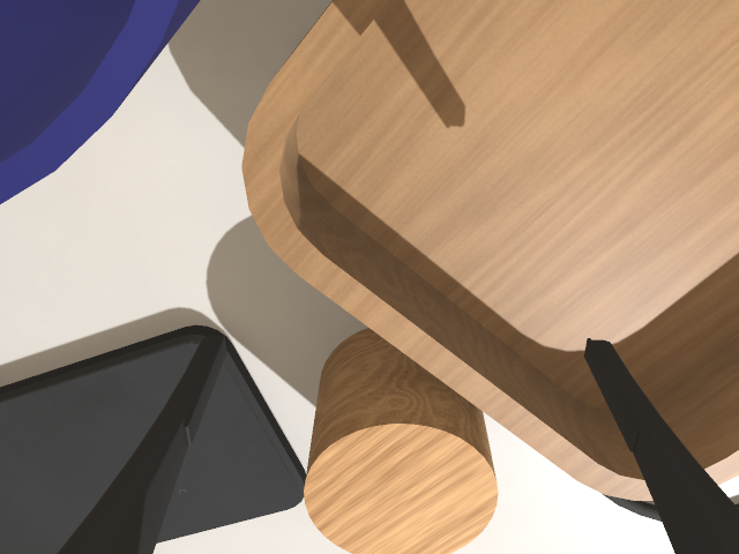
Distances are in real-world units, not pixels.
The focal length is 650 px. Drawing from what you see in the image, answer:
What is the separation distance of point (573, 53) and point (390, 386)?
92 millimetres

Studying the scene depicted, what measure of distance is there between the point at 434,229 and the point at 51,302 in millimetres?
115

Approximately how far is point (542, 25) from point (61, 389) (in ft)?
0.552

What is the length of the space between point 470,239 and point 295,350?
6.4 centimetres

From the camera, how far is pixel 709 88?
155mm

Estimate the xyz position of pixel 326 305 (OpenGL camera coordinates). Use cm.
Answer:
(-1.3, -0.8, -19.0)

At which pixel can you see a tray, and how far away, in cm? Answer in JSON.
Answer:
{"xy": [523, 206], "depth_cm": 17.0}

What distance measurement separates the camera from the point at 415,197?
170 mm

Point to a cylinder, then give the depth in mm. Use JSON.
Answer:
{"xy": [395, 456], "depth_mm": 158}

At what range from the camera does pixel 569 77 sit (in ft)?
0.507

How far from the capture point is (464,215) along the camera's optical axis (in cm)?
17.2

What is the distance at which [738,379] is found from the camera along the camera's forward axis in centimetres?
18.4

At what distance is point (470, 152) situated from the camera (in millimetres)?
164

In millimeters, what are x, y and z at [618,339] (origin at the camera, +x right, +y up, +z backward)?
(73, -18, -190)

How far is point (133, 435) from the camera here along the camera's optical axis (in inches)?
8.05

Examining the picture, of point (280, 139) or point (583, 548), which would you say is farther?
point (583, 548)

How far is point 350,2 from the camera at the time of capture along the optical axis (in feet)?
0.398

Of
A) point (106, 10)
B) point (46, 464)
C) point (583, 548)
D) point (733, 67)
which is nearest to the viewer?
point (106, 10)

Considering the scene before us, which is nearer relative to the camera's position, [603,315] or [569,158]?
[569,158]

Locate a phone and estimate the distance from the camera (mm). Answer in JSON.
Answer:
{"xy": [104, 424], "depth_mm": 203}
